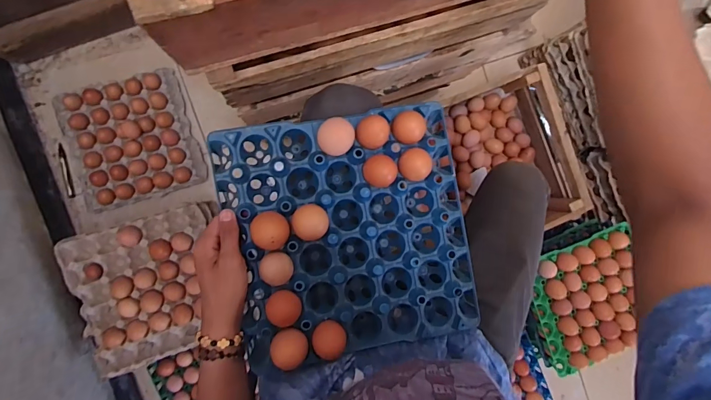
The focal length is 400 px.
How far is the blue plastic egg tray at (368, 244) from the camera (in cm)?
48.0
